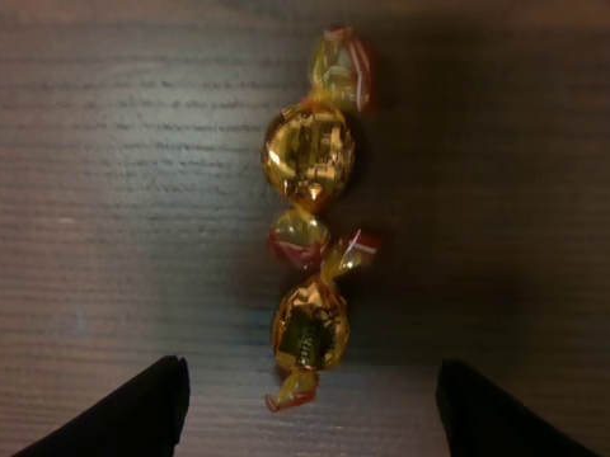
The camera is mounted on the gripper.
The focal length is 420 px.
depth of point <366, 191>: 11.3 cm
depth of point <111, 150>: 11.4 cm
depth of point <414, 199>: 11.3 cm
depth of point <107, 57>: 10.9 cm
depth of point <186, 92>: 11.0 cm
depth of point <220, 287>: 12.2 cm
